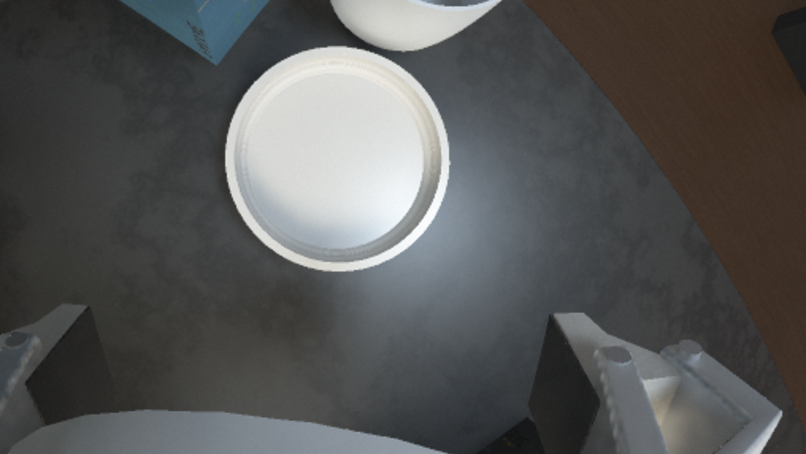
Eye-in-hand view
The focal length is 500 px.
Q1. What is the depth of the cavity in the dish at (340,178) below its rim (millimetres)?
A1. 10mm

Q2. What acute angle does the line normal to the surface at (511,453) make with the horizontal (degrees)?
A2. 0°

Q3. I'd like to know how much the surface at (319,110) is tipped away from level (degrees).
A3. 0°

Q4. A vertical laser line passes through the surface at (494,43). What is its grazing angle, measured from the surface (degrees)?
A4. 90°

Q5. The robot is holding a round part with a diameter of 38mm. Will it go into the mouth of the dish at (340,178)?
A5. yes

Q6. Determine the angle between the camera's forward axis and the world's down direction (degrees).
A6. 15°

